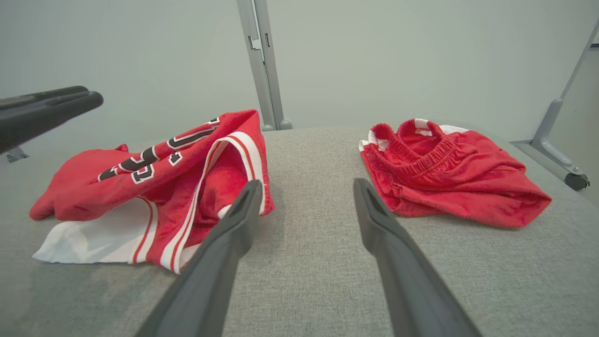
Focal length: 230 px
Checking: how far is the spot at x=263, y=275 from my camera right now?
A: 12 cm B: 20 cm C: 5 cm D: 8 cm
B

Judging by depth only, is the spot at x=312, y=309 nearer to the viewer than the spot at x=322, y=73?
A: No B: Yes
B

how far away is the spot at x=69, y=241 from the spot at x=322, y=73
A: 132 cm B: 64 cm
B

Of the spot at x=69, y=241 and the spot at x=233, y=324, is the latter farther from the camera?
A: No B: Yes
A

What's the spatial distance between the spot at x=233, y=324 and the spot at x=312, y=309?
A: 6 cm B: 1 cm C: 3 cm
A

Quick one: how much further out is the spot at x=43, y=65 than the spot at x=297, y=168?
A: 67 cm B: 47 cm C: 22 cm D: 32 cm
D

